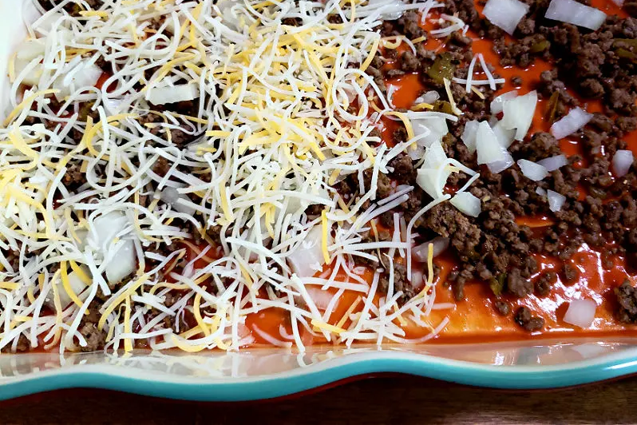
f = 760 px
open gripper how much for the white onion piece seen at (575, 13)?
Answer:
0.9 cm.
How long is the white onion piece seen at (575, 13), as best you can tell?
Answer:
2.4 cm.
